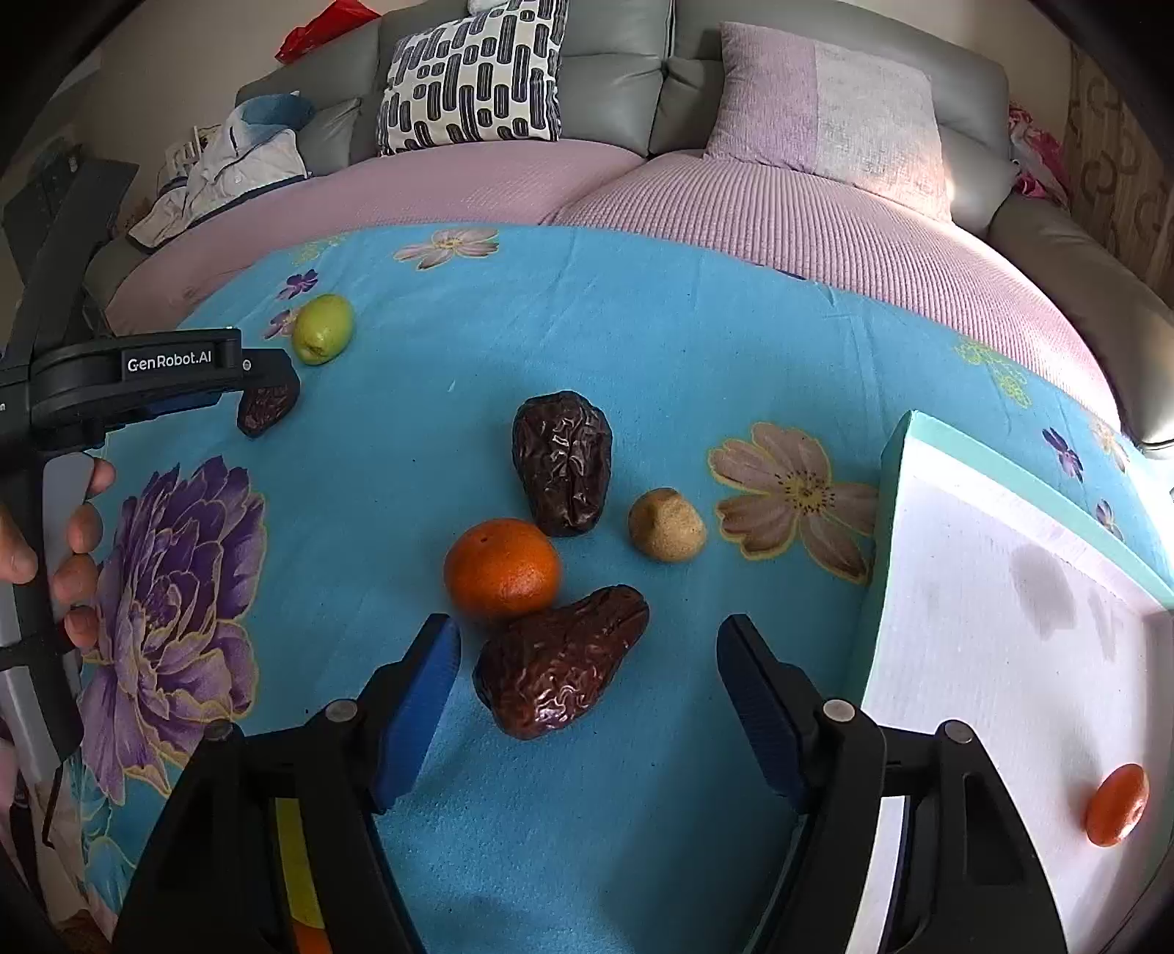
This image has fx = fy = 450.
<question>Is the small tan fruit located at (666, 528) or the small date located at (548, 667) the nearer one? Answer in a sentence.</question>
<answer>Of the small tan fruit located at (666, 528) and the small date located at (548, 667), the shallower in depth is the small date.</answer>
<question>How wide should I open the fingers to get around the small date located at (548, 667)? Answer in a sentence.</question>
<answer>The span of the small date located at (548, 667) from edge to edge is 1.1 inches.</answer>
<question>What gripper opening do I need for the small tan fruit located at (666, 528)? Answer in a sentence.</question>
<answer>The real-world width of the small tan fruit located at (666, 528) is close to 1.1 inches.</answer>
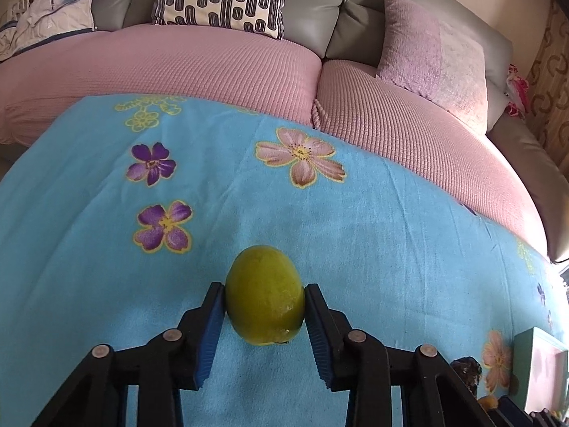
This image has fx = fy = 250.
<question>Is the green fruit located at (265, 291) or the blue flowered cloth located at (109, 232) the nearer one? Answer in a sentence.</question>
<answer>Of the green fruit located at (265, 291) and the blue flowered cloth located at (109, 232), the shallower in depth is the green fruit.</answer>
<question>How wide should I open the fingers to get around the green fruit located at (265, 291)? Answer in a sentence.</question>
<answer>The span of the green fruit located at (265, 291) from edge to edge is 1.4 inches.</answer>
